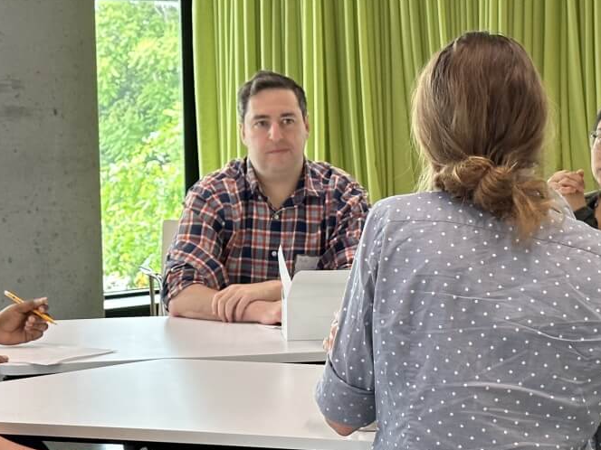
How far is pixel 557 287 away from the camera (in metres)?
1.92

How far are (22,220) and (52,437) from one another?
3.24 m

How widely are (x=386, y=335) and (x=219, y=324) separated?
5.81 feet

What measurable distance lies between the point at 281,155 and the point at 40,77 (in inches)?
77.2

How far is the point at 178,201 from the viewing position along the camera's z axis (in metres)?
7.55

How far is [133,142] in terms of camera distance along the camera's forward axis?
24.2 ft

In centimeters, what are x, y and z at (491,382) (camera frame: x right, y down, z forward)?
(27, 22, 190)

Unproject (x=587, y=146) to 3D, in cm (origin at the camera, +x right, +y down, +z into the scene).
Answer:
(124, -34, 579)

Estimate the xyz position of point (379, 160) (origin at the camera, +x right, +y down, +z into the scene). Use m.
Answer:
(0.39, -0.31, 6.59)

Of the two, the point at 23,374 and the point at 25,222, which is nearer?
the point at 23,374

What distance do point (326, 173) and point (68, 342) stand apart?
1.02 metres

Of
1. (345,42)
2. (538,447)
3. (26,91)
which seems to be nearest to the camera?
(538,447)

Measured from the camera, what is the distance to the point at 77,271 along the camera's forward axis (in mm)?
5717

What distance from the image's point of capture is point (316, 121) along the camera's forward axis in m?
6.70

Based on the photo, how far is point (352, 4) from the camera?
658 centimetres

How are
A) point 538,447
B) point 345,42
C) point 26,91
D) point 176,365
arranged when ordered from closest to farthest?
point 538,447
point 176,365
point 26,91
point 345,42

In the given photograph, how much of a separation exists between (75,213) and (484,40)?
384 centimetres

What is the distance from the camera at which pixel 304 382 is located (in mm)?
2830

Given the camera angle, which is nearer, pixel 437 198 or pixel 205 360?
pixel 437 198

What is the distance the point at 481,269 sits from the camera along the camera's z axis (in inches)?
76.1

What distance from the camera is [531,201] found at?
6.44 ft

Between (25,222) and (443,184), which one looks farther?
(25,222)

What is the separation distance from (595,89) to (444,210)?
12.8 feet
